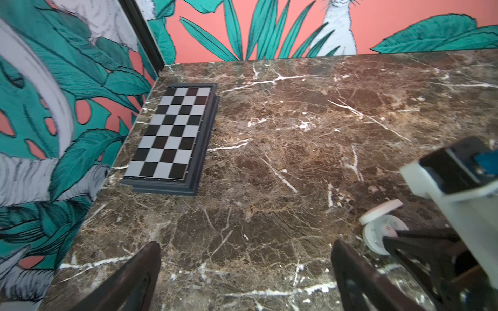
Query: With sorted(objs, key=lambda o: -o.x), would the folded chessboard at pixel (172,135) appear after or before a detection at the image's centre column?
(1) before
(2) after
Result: (2)
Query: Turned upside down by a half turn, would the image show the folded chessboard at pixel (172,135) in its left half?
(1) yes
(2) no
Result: (2)
